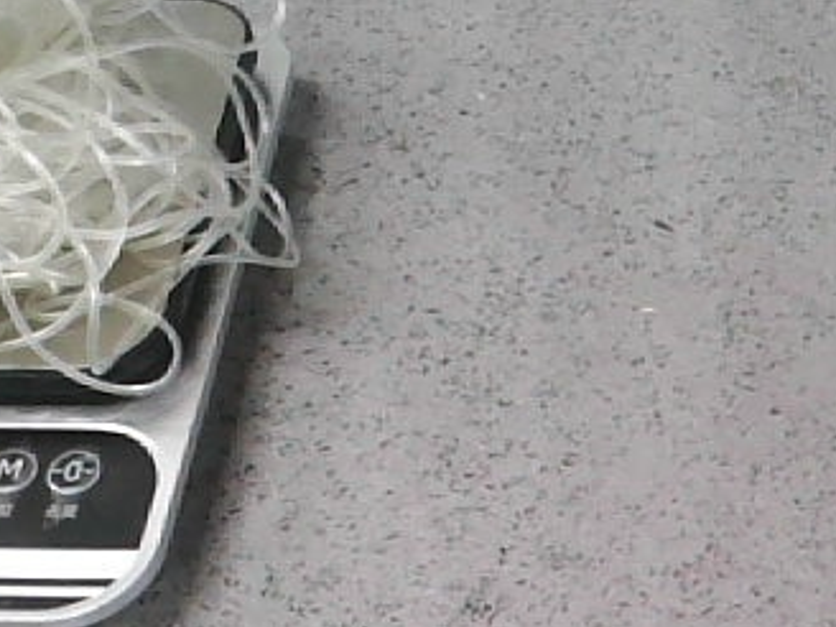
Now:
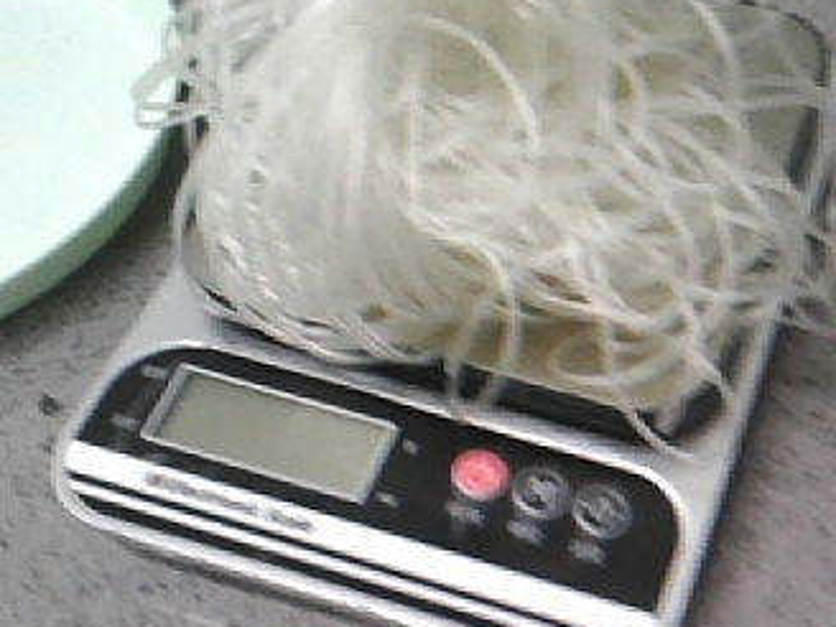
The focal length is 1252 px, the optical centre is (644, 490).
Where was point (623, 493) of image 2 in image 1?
[95, 451]
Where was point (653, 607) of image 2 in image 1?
[137, 543]
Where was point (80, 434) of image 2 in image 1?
out of view
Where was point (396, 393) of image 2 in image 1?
out of view
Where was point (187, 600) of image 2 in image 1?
out of view
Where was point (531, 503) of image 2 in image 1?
[0, 482]
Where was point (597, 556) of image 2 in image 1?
[74, 513]
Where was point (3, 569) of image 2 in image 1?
out of view
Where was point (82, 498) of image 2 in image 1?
out of view
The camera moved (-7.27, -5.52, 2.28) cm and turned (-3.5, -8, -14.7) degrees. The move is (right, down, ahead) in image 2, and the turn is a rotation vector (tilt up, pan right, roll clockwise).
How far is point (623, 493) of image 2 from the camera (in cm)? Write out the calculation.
In image 1: (95, 451)
Lens distortion: small
With the camera's turn undone = (95, 451) rotated by (3.5, 8, 14.7) degrees = (324, 268)
Disparity in x = 324 - 623 = -299 px
Pixels from centre = 324 - 644 = -320 px
Depth = (focal length * move right - pixels from centre * move ahead) / disparity = (1252 * (-7.27) - (-320) * 2.28) / (-299) = (-9102.04 - (-729.6)) / (-299) = -8372.44 / (-299) = 28.0 cm
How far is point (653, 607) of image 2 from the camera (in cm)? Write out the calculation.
In image 1: (137, 543)
Lens distortion: small
With the camera's turn undone = (137, 543) rotated by (3.5, 8, 14.7) degrees = (341, 363)
Disparity in x = 341 - 653 = -312 px
Pixels from centre = 341 - 644 = -303 px
Depth = (focal length * move right - pixels from centre * move ahead) / disparity = (1252 * (-7.27) - (-303) * 2.28) / (-312) = (-9102.04 - (-690.84)) / (-312) = -8411.2 / (-312) = 27.0 cm
